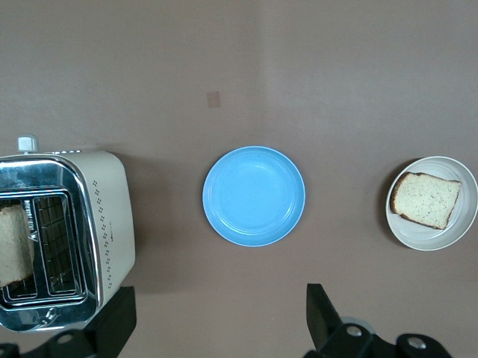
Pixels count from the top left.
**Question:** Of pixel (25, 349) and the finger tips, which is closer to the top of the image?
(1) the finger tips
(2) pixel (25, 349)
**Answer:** (1) the finger tips

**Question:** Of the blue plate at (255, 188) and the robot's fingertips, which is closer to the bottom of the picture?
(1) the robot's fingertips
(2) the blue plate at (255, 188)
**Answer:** (1) the robot's fingertips

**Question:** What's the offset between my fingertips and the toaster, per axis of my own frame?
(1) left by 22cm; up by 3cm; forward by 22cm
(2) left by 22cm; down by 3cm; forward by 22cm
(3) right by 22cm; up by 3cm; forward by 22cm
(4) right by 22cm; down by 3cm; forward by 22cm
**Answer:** (1) left by 22cm; up by 3cm; forward by 22cm

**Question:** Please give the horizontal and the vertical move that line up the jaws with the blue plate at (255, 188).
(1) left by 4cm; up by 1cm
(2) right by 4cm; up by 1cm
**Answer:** (2) right by 4cm; up by 1cm

